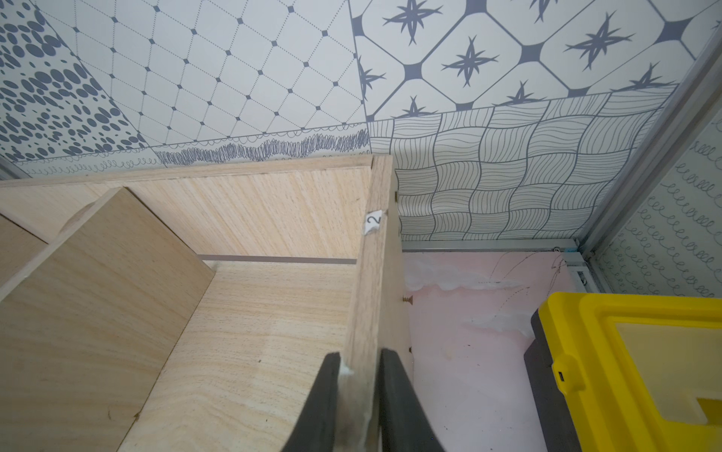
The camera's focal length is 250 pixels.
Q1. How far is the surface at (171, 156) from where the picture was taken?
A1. 48.1 cm or so.

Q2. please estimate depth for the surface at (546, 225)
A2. That's 48.2 cm.

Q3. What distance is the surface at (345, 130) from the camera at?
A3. Depth: 39.6 cm.

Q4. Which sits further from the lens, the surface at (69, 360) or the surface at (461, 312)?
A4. The surface at (461, 312) lies farther out.

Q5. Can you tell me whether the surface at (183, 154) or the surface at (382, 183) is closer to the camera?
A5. The surface at (382, 183), by the look of it.

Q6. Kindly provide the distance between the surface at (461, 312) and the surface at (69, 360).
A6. Just about 46.2 cm.

